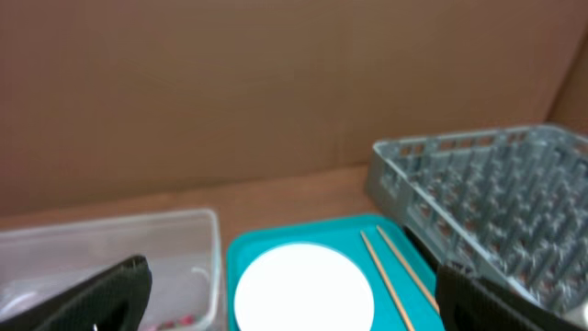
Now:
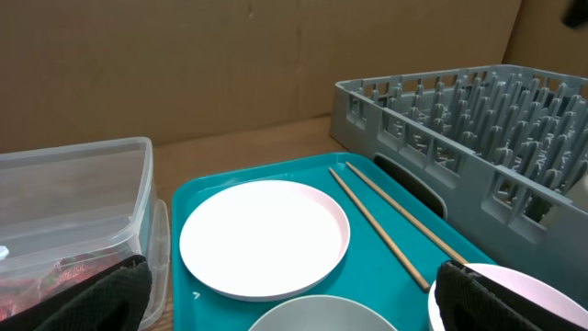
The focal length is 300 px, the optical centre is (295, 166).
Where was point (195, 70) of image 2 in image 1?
[248, 126]
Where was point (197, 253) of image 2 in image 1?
[248, 310]
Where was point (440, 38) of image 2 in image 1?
[481, 95]
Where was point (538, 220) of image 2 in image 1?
out of view
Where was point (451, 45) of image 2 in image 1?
[492, 101]
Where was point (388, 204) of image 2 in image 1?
[410, 278]
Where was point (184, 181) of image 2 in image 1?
[234, 231]
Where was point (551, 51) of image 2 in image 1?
out of view
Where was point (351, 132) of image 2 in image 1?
[383, 195]
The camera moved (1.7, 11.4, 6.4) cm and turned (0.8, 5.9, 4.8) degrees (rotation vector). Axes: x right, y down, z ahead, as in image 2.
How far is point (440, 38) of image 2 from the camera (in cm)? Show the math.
Match in image 1: (481, 95)
Lens distortion: small
Without the rotation = (481, 95) rotated by (-0.8, -5.9, -4.8) degrees = (434, 90)
Disparity in y = 90 - 38 = 52 px
Pixels from centre = 90 - 166 = -76 px
Depth = (focal length * move down - pixels from centre * move ahead) / disparity = (300 * 11.4 - (-76) * 6.4) / 52 = (3420 - (-486.4)) / 52 = 3906.4 / 52 = 75.1 cm
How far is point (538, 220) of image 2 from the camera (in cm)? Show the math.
Match in image 1: out of view, so can't triangulate
Estimated depth ~ 27.6 cm
